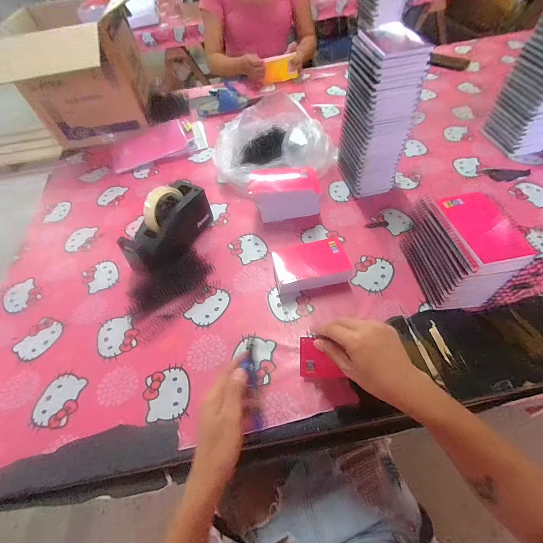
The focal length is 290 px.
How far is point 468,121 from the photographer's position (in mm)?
836

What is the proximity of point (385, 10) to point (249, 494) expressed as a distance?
123.3cm

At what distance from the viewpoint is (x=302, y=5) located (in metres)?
1.176

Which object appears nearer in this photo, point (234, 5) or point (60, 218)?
point (60, 218)

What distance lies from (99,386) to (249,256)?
0.355 m

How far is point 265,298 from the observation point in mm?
552

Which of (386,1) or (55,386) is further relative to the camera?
(386,1)

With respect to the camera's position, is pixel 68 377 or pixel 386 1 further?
pixel 386 1

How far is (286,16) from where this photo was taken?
1.191 m

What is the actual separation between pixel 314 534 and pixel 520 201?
0.779 metres

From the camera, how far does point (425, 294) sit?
1.729ft

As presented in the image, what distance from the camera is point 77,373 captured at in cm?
49.7

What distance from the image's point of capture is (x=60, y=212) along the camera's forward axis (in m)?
0.765

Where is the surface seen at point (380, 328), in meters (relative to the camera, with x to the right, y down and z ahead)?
(0.137, 0.072, 0.363)

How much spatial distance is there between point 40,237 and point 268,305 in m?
0.607

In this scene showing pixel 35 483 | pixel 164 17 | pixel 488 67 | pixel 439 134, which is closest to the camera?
pixel 35 483

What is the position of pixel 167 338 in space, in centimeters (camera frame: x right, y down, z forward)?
(-18.8, 12.1, 52.4)

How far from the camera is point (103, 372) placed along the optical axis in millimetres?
494

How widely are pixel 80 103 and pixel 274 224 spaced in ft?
2.411

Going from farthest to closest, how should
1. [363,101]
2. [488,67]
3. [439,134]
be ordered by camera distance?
1. [488,67]
2. [439,134]
3. [363,101]

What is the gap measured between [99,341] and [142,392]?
13.9cm

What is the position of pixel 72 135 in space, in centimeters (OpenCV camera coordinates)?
(-65.0, -44.5, 94.5)

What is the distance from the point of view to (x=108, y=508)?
113.1cm
